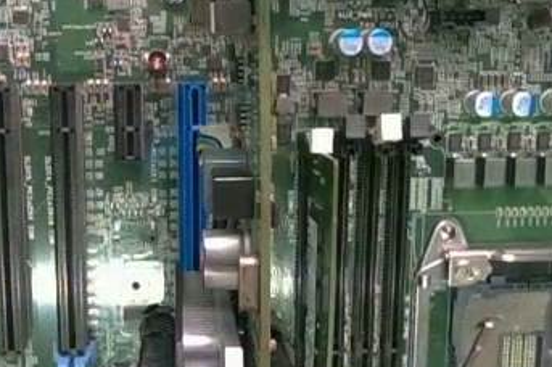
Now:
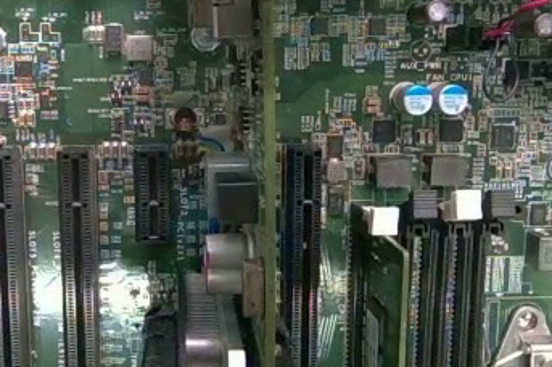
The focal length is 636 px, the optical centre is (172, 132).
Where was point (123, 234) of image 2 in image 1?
[104, 159]
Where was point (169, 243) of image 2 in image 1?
[144, 165]
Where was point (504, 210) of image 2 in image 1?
[421, 131]
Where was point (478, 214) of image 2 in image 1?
[399, 135]
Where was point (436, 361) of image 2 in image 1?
[370, 266]
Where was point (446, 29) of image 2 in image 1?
out of view
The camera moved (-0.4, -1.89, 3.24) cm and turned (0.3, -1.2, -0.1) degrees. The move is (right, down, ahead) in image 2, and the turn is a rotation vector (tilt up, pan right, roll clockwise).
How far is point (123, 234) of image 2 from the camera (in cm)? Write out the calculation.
Same point in image 1: (104, 159)
Lens distortion: small
With the camera's turn undone = (104, 159) rotated by (-0.3, 1.2, 0.1) degrees = (117, 162)
Shift in y = 162 - 234 = -72 px
Pixels from centre = 162 - 132 = 30 px
Depth = (focal length * move down - pixels from centre * move ahead) / shift = (636 * (-1.89) - 30 * 3.24) / (-72) = (-1202.04 - 97.2) / (-72) = -1299.24 / (-72) = 18.0 cm
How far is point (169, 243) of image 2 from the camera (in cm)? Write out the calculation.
Same point in image 1: (144, 165)
Lens distortion: small
With the camera's turn undone = (144, 165) rotated by (-0.3, 1.2, 0.1) degrees = (157, 168)
Shift in y = 168 - 243 = -75 px
Pixels from centre = 168 - 132 = 36 px
Depth = (focal length * move down - pixels from centre * move ahead) / shift = (636 * (-1.89) - 36 * 3.24) / (-75) = (-1202.04 - 116.64) / (-75) = -1318.68 / (-75) = 17.6 cm
